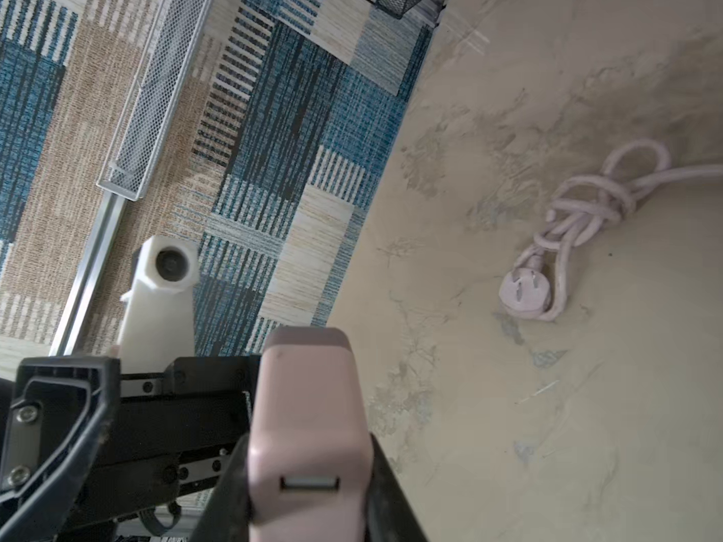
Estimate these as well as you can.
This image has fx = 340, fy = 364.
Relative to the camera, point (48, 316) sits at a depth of 47 cm.
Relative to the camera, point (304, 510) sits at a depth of 7 cm.
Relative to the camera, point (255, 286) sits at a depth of 62 cm.
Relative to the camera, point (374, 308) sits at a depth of 51 cm.
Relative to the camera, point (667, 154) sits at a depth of 26 cm.
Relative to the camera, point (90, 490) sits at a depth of 14 cm.
